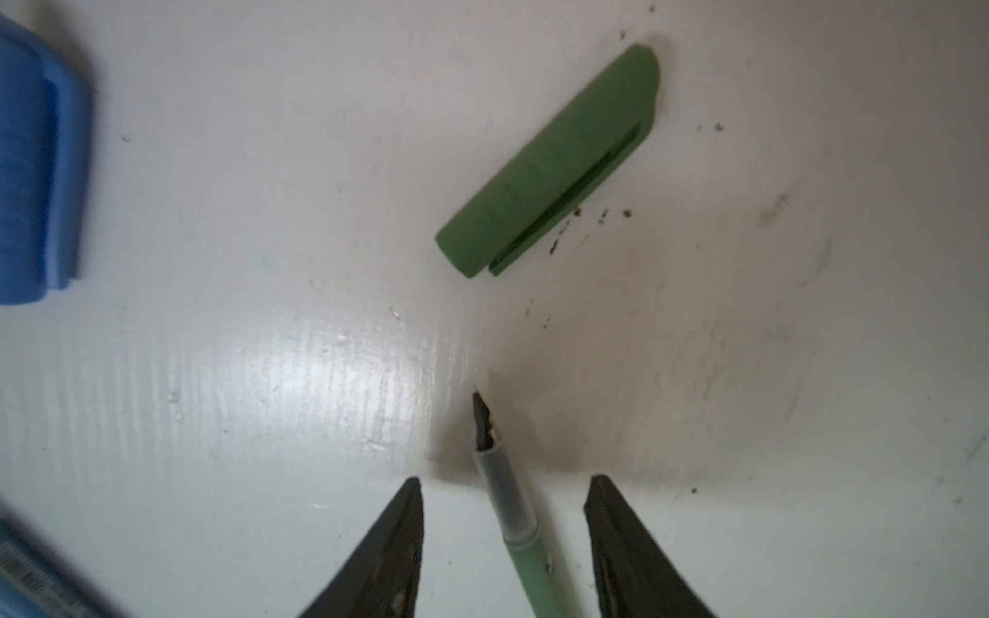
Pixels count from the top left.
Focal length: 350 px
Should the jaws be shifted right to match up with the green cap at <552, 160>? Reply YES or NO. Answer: YES
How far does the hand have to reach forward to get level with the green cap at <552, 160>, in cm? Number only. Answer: 1.5
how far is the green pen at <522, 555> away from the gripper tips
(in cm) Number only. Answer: 2.3
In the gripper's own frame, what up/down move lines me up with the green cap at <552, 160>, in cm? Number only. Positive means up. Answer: 7.9
